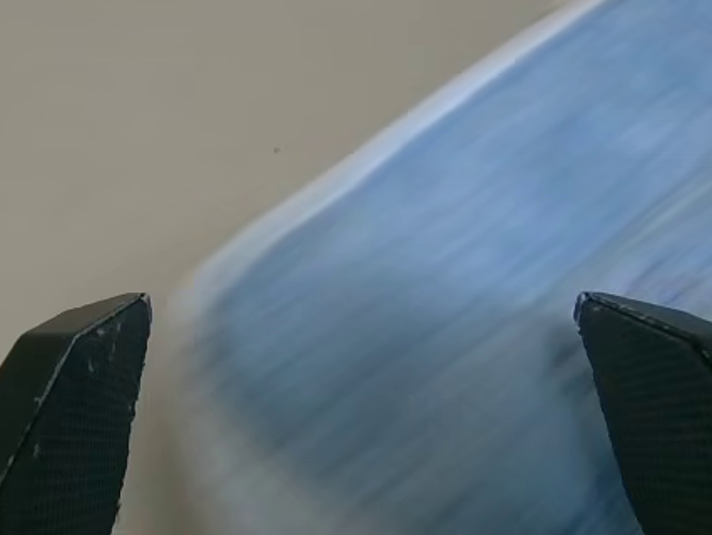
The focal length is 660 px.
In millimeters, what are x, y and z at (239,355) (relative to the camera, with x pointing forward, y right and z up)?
(107, -19, -14)

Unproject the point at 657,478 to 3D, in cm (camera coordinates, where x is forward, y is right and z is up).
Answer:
(8.2, 3.6, -2.5)

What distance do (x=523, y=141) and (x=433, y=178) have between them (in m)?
0.02

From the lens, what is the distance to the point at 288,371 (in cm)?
10.5

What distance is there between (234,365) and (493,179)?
0.06 m

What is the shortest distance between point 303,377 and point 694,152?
90mm

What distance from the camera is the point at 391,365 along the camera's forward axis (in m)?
0.11

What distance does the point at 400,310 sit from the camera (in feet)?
0.37

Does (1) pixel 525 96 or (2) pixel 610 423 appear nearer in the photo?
(2) pixel 610 423

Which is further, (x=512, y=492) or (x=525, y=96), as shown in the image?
(x=525, y=96)

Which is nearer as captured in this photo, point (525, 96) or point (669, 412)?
point (669, 412)

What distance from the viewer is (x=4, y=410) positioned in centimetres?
6.3

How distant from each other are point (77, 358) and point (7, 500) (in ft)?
0.06

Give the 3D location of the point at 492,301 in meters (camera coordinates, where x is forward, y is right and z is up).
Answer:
(0.115, 0.023, -0.006)

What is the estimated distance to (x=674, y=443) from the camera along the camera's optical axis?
0.259ft

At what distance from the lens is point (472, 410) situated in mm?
104

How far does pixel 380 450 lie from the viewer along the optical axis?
0.328 ft

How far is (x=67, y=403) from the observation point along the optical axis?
0.226ft

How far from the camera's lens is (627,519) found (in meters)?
0.09

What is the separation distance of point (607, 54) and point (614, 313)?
82mm

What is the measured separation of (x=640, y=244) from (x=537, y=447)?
45mm
